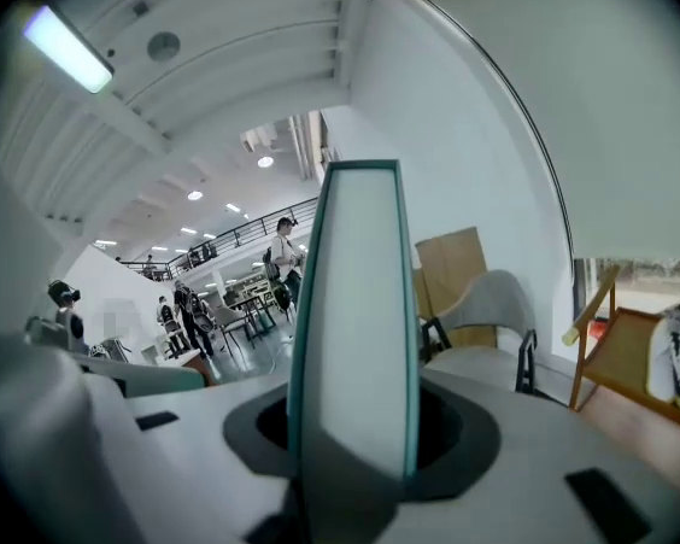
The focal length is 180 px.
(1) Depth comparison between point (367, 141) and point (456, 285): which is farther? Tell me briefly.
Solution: Probably point (367, 141).
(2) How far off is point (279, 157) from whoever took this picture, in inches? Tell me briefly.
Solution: The camera is 208.7 inches from point (279, 157).
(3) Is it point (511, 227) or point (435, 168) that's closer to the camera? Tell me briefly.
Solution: I'd say point (511, 227).
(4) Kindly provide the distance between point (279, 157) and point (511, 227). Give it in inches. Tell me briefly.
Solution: Approximately 257.3 inches.
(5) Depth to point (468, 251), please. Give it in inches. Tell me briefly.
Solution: It's about 33.4 inches away.
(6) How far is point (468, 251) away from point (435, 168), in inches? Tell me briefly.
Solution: ~20.2 inches
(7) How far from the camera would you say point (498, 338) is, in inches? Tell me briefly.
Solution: 30.5 inches or so.
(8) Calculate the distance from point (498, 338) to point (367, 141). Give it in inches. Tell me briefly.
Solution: Looks like 77.4 inches.
